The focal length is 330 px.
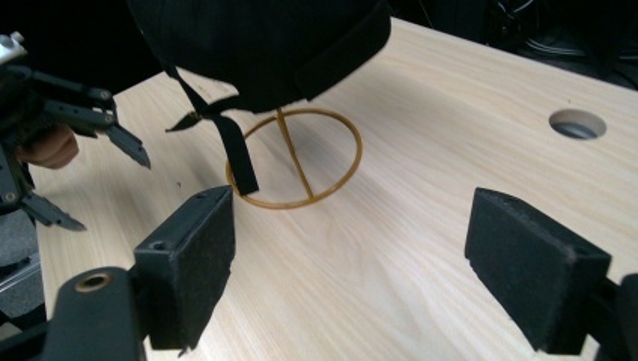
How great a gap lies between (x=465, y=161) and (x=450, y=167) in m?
0.018

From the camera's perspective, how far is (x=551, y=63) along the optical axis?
145.5 cm

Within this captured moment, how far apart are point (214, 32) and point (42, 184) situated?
15.74 inches

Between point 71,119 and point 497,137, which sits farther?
point 497,137

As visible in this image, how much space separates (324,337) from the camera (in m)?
0.245

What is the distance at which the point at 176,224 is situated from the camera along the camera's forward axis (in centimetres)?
7.2

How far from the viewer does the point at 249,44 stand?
20.0 cm

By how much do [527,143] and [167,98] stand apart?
1.645ft

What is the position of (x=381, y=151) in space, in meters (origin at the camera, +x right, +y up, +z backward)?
(0.069, 0.032, -0.361)

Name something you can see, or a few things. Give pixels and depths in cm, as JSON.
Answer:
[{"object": "cap", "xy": [258, 36], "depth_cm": 19.9}]

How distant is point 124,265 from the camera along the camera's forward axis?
0.321 m

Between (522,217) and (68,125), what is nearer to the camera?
(522,217)

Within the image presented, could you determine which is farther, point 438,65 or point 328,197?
point 438,65

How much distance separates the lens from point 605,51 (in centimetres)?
125.0

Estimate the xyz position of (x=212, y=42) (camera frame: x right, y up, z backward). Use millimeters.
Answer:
(-64, 84, -199)

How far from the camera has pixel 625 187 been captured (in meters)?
0.280

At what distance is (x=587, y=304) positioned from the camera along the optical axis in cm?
6.4

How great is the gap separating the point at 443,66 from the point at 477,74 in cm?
4.7
